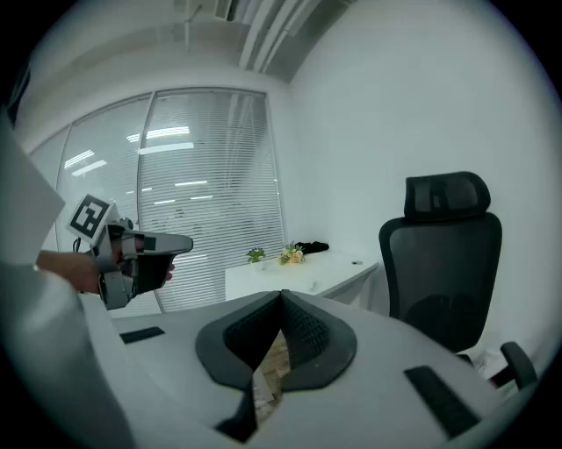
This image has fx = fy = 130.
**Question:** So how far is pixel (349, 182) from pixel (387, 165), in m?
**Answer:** I'd say 0.268m.

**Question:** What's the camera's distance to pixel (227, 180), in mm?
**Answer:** Approximately 929mm.

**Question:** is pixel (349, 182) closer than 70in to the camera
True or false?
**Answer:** true

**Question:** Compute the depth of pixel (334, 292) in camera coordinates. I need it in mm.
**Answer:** It's 524mm away.

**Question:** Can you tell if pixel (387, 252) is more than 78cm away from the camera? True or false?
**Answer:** false

